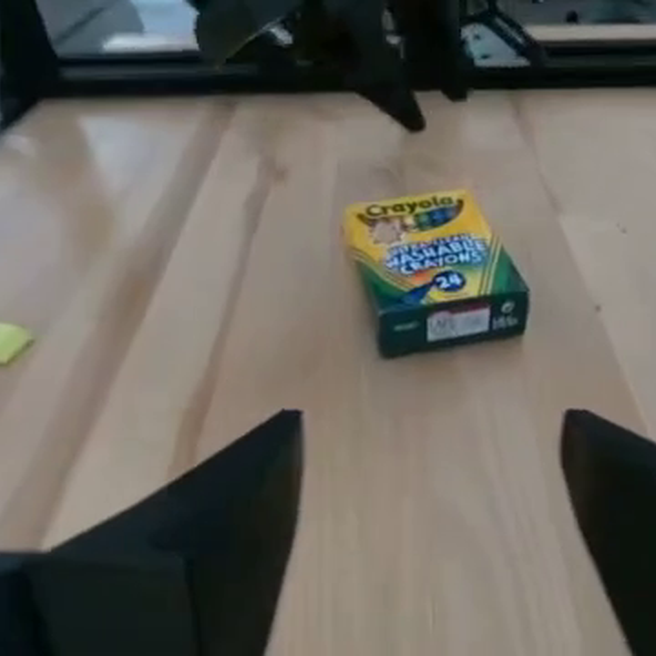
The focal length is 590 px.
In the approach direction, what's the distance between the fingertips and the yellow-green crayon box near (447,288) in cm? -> 16.5 cm
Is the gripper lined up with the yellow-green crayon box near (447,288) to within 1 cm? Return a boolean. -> False
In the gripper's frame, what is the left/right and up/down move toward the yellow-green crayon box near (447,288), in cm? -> Right by 2.3 cm and down by 2.2 cm
